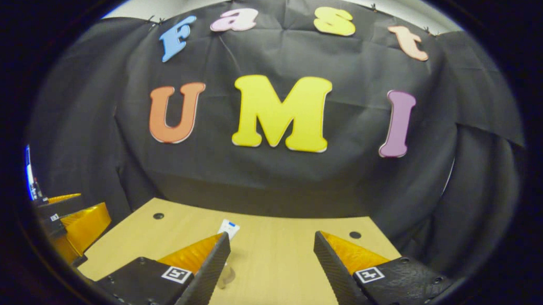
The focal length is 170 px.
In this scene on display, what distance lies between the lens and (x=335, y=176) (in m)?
0.583

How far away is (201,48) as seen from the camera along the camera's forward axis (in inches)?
21.71

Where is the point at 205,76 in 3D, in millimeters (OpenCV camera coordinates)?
(-265, -350, 575)

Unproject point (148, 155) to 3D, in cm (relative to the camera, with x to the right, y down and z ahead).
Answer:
(-57.3, 0.5, 62.3)

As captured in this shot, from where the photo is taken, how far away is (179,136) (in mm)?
617

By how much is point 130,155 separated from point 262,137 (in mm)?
683

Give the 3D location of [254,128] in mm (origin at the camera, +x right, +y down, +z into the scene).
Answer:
(-62, -97, 589)

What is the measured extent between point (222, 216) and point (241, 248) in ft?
0.686

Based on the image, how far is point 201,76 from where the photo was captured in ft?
1.888

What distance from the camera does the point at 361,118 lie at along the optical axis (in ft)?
1.765

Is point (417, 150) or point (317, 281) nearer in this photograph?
point (317, 281)

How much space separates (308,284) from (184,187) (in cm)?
63.5

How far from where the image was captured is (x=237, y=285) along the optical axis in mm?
293

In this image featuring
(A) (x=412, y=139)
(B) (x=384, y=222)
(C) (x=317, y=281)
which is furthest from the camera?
(B) (x=384, y=222)

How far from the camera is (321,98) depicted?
54.1 centimetres

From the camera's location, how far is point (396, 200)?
22.07 inches

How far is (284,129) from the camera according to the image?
57.6cm

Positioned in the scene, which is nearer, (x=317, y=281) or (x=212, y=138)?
(x=317, y=281)

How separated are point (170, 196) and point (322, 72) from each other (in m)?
0.883

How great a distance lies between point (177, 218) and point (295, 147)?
22.47 inches

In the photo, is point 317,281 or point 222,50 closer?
point 317,281

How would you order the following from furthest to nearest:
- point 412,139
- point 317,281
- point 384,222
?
point 384,222, point 412,139, point 317,281

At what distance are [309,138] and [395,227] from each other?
0.677 meters
